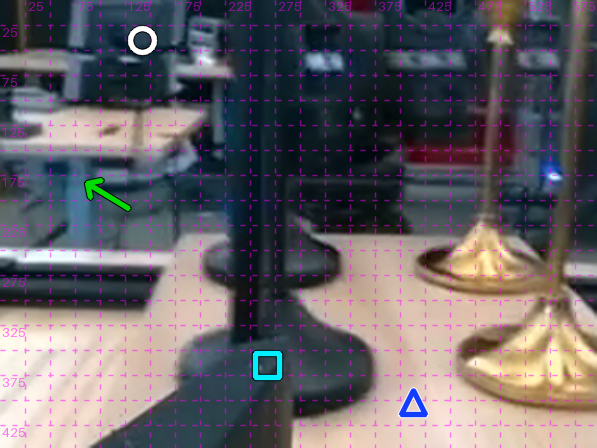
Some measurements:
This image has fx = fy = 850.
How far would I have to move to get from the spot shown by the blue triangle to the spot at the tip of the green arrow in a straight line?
Approx. 7.7 ft
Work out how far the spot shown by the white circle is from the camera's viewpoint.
Approx. 9.6 ft
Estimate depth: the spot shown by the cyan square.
Approx. 0.3 ft
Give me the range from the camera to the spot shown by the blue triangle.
Approx. 0.9 ft
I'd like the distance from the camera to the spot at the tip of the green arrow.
Approx. 8.3 ft
